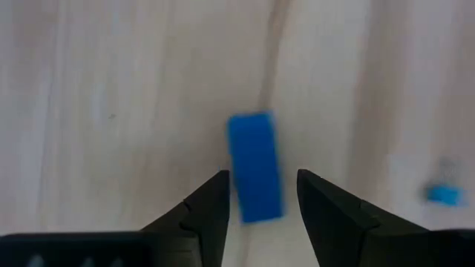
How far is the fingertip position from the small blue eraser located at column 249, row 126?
The gap is 2.4cm.

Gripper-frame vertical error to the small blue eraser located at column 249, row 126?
Go 2.2cm up.

